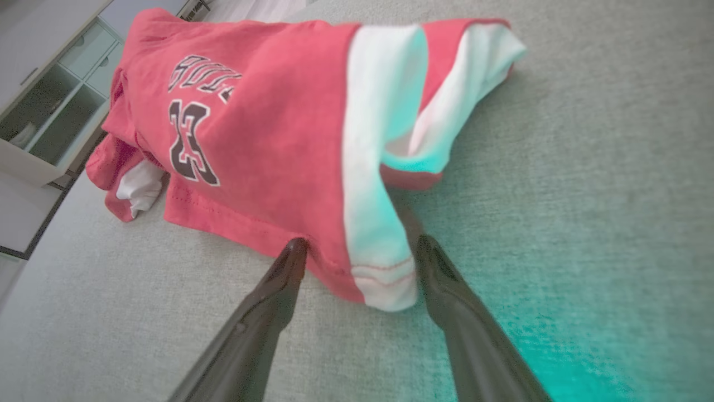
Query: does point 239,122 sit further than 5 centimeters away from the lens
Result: Yep
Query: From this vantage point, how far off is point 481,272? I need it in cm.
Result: Close to 9.2 centimeters.
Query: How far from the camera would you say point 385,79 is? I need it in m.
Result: 0.061 meters.
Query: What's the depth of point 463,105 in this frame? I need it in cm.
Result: 9.2 centimeters.
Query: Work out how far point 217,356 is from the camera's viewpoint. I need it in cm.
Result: Depth: 6.1 centimeters.
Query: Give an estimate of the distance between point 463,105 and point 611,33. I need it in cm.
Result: About 7.8 centimeters.
